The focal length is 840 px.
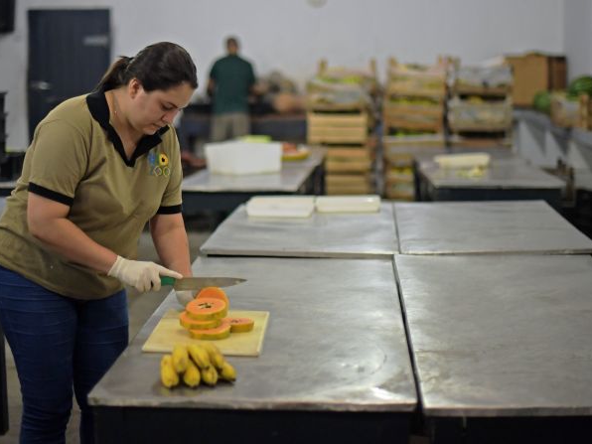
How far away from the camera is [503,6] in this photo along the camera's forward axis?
10.3 m

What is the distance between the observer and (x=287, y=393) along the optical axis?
1667mm

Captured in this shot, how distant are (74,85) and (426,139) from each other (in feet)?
15.3

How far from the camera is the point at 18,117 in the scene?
10893 millimetres

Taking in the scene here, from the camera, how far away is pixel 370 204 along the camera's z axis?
392 centimetres

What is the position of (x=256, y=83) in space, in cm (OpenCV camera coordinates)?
(-46, -161, 978)

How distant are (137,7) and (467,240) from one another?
27.4ft

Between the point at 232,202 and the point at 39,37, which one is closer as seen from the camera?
the point at 232,202

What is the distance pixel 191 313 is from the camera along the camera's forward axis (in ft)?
6.57

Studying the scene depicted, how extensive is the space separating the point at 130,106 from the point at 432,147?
666 centimetres

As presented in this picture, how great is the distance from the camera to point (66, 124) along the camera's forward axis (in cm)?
199

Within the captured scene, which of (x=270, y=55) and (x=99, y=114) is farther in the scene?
(x=270, y=55)

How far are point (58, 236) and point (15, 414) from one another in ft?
5.85

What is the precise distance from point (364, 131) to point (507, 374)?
7.36m

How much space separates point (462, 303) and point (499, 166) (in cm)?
371

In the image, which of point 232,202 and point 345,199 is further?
point 232,202

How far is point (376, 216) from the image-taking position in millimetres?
3796

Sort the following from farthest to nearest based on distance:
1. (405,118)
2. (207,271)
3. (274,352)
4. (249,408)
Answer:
1. (405,118)
2. (207,271)
3. (274,352)
4. (249,408)

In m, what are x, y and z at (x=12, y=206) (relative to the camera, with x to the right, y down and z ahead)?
(-0.74, -0.04, 2.19)

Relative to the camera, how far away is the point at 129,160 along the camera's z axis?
2.14 meters

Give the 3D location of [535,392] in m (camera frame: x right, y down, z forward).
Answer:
(0.48, 0.34, 1.67)

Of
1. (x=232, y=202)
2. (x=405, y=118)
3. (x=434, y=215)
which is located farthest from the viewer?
(x=405, y=118)

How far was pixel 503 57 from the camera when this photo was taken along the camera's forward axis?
9.84m
